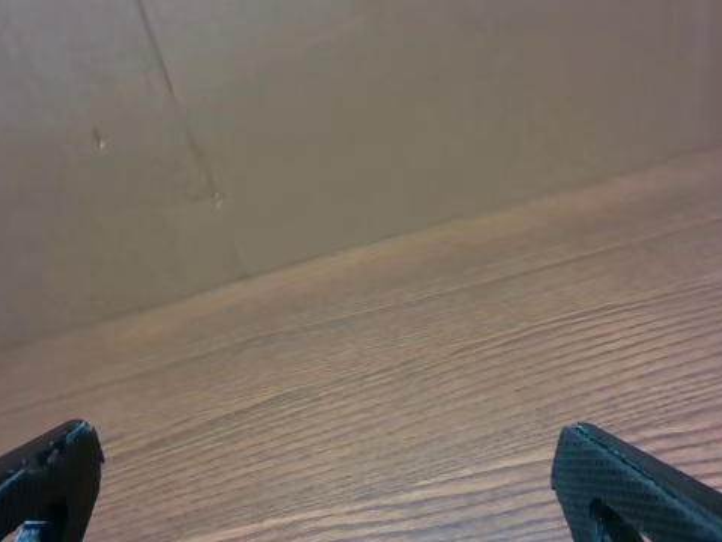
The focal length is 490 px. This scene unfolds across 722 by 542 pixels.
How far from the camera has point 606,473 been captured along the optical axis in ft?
0.268

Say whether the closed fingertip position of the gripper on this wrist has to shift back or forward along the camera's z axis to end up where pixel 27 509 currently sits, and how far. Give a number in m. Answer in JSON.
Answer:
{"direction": "back", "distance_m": 0.024}

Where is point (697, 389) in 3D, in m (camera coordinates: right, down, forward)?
(0.207, 0.073, 0.314)

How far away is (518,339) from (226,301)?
1.152 feet

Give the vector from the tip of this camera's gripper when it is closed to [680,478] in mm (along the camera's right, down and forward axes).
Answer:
(52, -5, -23)

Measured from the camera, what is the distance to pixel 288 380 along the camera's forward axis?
0.423 metres

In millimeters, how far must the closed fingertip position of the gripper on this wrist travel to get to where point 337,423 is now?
279

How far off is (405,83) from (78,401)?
488mm

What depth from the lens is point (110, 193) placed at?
1.850 feet

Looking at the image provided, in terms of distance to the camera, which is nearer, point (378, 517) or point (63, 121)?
point (378, 517)

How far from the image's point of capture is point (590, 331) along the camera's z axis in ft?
1.259

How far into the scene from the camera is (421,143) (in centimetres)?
59.0

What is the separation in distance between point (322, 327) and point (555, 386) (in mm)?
223

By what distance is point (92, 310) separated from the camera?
0.628 m

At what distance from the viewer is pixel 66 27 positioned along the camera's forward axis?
483mm

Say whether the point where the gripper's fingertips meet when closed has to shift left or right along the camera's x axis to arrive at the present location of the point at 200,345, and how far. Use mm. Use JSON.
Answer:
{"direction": "left", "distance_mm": 166}

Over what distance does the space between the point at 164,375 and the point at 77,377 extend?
12.5 cm

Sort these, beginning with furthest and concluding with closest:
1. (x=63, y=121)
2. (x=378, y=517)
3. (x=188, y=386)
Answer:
1. (x=63, y=121)
2. (x=188, y=386)
3. (x=378, y=517)

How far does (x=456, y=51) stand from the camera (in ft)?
1.805

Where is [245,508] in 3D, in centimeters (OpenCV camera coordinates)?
(-7.5, 15.5, 31.3)

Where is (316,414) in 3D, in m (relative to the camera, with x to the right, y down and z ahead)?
(-0.035, 0.111, 0.375)

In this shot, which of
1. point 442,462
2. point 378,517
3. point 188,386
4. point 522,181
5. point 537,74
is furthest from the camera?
point 522,181

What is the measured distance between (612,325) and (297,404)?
0.252 meters

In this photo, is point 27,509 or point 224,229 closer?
point 27,509

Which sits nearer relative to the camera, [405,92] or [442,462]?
[442,462]

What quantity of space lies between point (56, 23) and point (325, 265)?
0.391 m

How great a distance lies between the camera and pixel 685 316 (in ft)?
1.226
